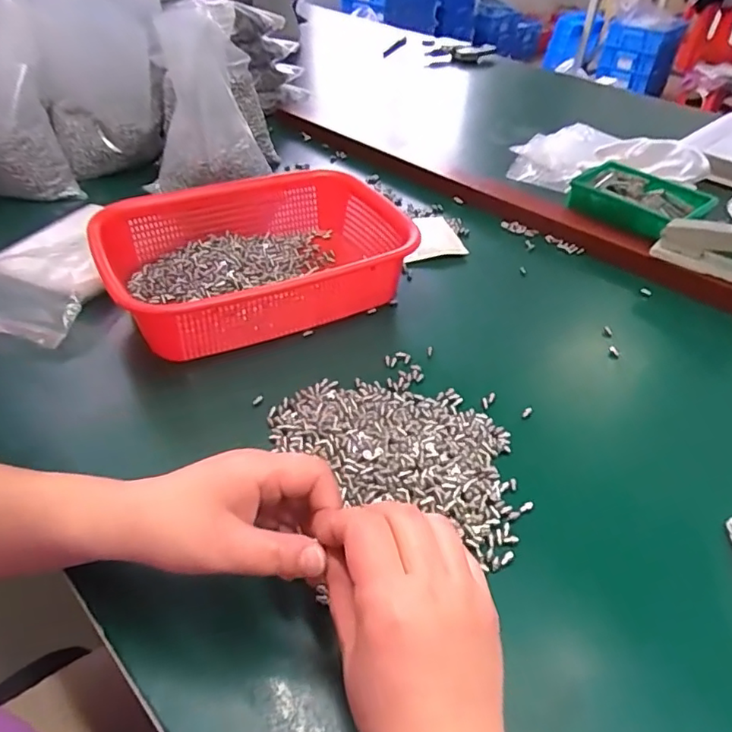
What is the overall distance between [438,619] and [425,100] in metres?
1.357

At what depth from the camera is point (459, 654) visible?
23.8 centimetres

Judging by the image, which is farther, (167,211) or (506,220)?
(506,220)

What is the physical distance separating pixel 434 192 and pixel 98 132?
0.477 m

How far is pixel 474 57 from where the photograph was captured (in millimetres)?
1281

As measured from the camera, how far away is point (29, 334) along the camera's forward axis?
528 millimetres

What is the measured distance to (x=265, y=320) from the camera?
0.517 m

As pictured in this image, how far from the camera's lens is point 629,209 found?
65.6 centimetres

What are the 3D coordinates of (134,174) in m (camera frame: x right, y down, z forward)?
(-0.329, -0.272, 0.814)

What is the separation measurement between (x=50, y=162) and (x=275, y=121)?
1.401 feet

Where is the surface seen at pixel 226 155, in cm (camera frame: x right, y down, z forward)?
(-17.2, -26.1, 70.9)

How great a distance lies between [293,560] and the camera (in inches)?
11.19

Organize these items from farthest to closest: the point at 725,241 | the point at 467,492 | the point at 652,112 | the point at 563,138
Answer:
the point at 652,112 > the point at 563,138 > the point at 725,241 > the point at 467,492

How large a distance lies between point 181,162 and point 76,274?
0.226 meters

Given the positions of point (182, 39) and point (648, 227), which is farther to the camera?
point (182, 39)

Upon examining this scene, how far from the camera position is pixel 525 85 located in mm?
1336

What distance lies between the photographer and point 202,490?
0.299 metres

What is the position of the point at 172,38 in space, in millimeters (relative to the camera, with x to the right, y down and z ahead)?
(-263, -447, 782)

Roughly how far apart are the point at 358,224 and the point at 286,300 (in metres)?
0.215

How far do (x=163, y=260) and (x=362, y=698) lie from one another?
1.665 feet

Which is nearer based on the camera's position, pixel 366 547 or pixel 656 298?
pixel 366 547

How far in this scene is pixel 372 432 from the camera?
438mm

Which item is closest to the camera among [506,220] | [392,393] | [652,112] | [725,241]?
[392,393]
